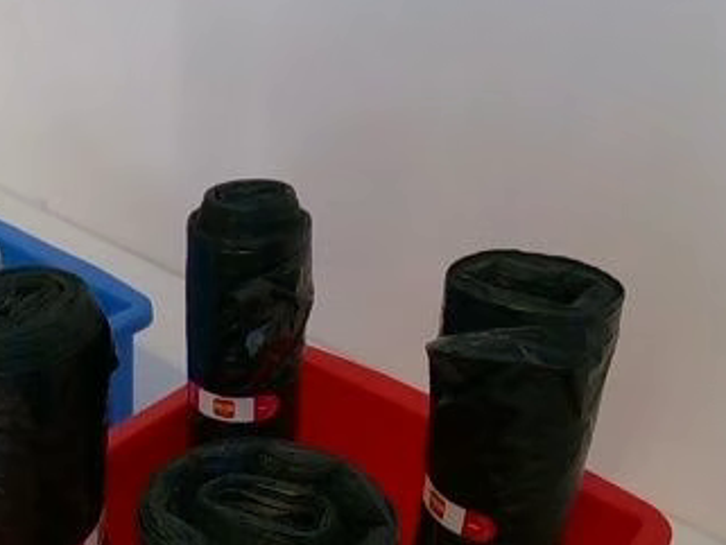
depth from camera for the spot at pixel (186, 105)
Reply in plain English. In this image, the depth of the spot at pixel (186, 105) is roughly 52cm.
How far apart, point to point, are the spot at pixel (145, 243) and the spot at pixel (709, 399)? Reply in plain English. The distance from the spot at pixel (145, 243) to the spot at pixel (709, 399) is 35cm.
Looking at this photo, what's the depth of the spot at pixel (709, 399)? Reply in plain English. From where the picture was taken, the spot at pixel (709, 399) is about 39cm away.
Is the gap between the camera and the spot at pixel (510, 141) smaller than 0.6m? Yes.
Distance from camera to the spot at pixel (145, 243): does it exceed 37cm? Yes.
